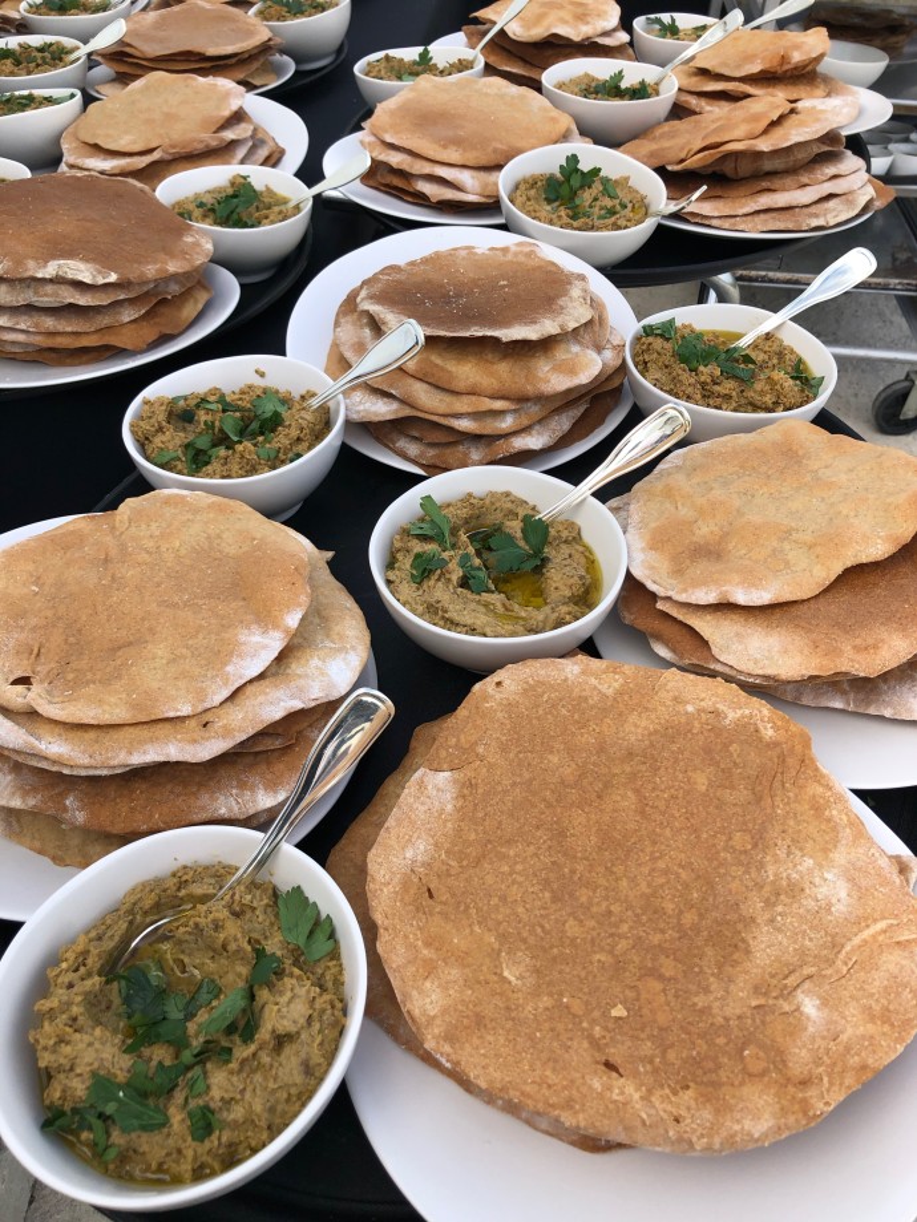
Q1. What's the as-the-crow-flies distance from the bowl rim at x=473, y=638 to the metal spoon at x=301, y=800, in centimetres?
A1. Somewhere around 11.7cm.

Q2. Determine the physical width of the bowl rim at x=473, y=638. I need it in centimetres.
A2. It measures about 12.4cm.

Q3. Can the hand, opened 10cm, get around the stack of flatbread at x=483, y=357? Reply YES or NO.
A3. NO

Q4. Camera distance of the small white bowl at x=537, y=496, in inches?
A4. Around 25.8in.

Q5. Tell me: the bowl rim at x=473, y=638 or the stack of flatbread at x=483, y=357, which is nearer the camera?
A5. Going with the bowl rim.

